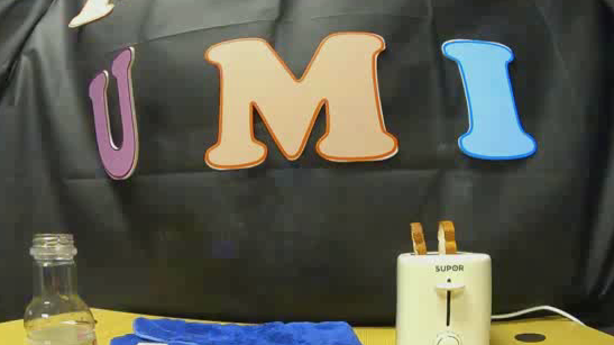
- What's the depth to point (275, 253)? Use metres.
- approx. 0.683 metres
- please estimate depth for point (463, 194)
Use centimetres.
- approx. 64.2 centimetres
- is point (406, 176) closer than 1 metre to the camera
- yes
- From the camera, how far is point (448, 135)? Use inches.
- approx. 26.4 inches
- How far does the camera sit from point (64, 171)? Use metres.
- approx. 0.764 metres
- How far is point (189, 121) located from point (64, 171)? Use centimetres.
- approx. 37.7 centimetres
